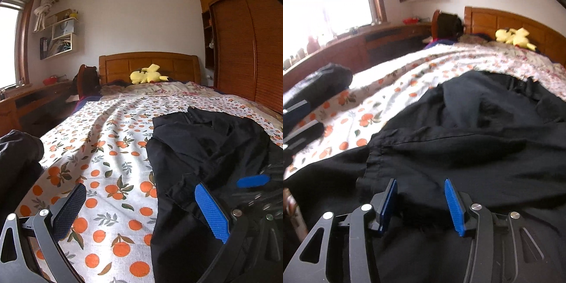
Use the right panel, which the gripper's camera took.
Check whether the distance from the camera to the spot at pixel (383,89) is below 50 centimetres. Return a boolean. Answer: true
Answer this for the image: the spot at pixel (422,51) closer to the camera than the spot at pixel (449,54)? Return a boolean. Answer: false
checking depth order, the spot at pixel (468,171) or the spot at pixel (517,100) nearer the camera? Answer: the spot at pixel (468,171)
how far is it the spot at pixel (383,89) to the spot at pixel (449,54) Answer: 42.2 centimetres
